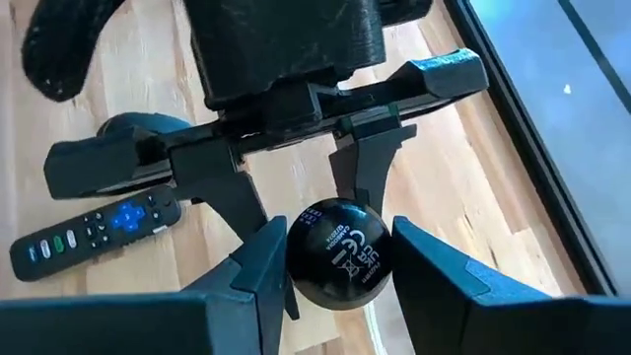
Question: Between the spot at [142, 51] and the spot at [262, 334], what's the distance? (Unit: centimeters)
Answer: About 40.2 cm.

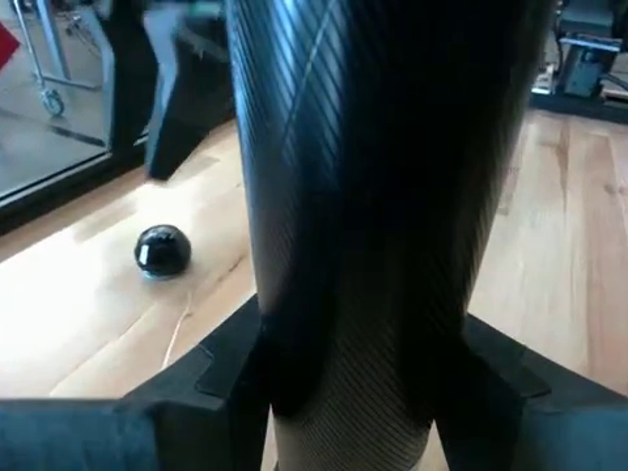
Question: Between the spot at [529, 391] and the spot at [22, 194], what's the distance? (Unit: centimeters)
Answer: About 35.8 cm.

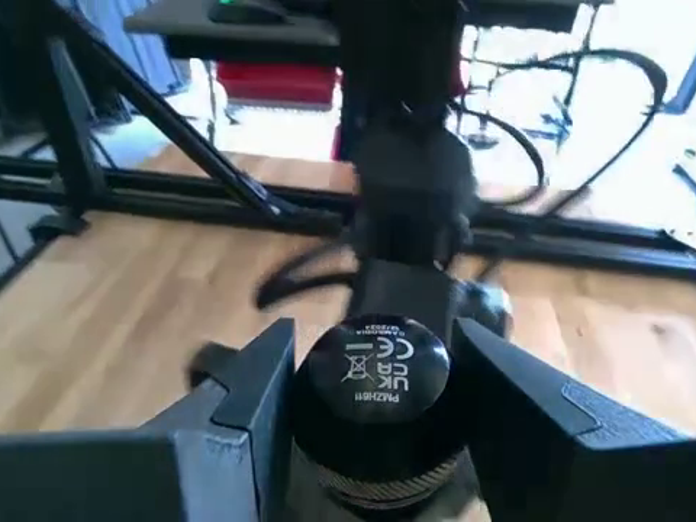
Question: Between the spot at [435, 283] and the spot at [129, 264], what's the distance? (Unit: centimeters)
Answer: About 37.1 cm.

